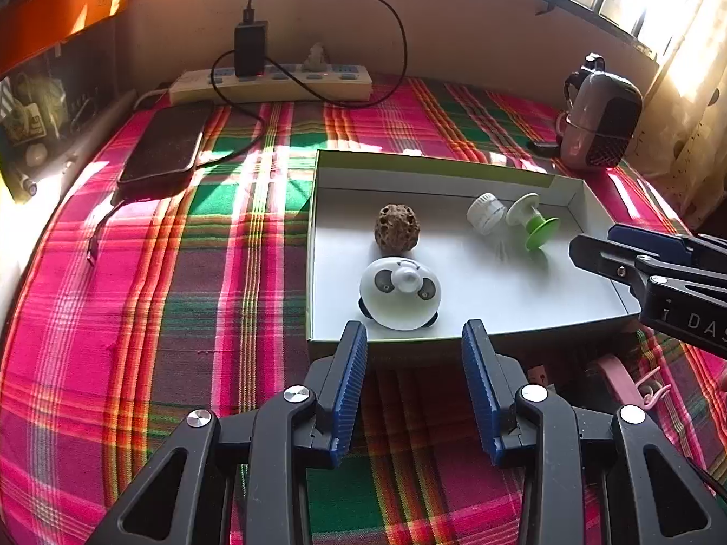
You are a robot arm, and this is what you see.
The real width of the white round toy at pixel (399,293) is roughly 4.4 centimetres.
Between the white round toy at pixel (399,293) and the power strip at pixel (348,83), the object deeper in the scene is the power strip.
